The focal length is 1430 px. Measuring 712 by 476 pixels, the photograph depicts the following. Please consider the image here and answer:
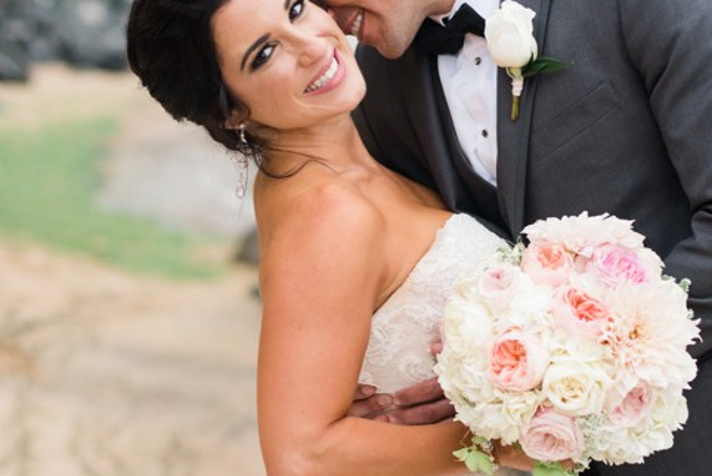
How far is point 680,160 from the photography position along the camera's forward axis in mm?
2142

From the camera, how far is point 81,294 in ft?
26.5

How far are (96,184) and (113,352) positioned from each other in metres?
3.76

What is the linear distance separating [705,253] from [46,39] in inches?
552

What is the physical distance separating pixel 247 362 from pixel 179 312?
84 centimetres

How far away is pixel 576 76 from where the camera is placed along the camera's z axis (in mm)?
2261

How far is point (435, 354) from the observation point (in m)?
2.33

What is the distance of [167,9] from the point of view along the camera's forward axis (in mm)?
2297

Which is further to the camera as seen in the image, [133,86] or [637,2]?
[133,86]

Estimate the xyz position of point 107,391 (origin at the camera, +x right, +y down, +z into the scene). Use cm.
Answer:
(-114, 71, 671)

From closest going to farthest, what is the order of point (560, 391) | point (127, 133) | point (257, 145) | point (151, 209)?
point (560, 391) < point (257, 145) < point (151, 209) < point (127, 133)

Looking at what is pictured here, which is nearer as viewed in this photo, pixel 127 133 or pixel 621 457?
pixel 621 457

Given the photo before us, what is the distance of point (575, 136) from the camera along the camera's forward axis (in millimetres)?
2280

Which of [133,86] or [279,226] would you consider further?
[133,86]

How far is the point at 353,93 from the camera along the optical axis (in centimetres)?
237

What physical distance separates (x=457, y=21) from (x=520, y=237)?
0.39 metres

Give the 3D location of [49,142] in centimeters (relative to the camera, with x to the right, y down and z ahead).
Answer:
(-245, -77, 1167)

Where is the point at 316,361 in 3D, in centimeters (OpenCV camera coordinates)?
(-6, 19, 219)

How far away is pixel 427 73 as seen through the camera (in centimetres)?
251

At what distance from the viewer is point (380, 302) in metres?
2.34

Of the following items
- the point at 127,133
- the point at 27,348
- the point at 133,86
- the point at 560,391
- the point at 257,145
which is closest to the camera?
the point at 560,391

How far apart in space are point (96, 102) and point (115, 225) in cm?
422

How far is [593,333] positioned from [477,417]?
0.20 m
